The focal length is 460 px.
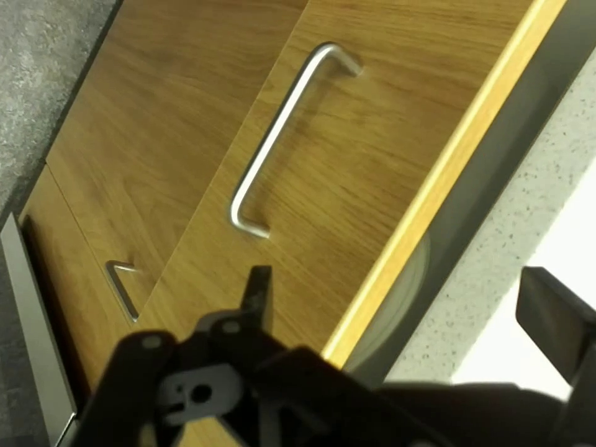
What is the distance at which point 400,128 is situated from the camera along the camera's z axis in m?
0.271

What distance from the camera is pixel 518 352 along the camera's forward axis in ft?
0.784

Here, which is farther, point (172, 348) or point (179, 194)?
point (179, 194)

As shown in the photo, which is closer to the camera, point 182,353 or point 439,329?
point 182,353

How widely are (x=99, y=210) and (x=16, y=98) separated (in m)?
0.429

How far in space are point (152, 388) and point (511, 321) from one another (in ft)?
0.614

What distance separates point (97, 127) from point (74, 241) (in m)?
0.170

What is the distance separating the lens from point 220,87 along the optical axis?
1.469 ft

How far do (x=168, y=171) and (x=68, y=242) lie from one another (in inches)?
8.55

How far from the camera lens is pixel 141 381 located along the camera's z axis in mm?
95

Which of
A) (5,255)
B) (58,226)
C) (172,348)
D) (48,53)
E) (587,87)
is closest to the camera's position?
(172,348)

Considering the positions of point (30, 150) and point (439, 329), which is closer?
point (439, 329)

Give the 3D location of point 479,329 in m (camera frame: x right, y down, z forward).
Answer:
(0.087, 0.051, 0.216)

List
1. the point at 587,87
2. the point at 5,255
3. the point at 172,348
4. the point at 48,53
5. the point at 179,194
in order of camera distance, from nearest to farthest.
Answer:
the point at 172,348
the point at 587,87
the point at 179,194
the point at 5,255
the point at 48,53

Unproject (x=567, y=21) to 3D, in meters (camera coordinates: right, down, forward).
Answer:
(0.138, -0.104, 0.232)

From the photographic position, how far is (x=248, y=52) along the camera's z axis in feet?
1.412

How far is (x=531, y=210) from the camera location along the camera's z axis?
0.214m

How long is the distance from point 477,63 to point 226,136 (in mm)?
233

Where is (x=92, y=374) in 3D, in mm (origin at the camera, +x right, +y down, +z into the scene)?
(-203, 149, 452)

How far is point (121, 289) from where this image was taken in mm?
444

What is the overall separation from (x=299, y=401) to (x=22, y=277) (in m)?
0.644

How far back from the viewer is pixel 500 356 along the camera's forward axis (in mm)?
229

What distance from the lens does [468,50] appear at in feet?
0.839
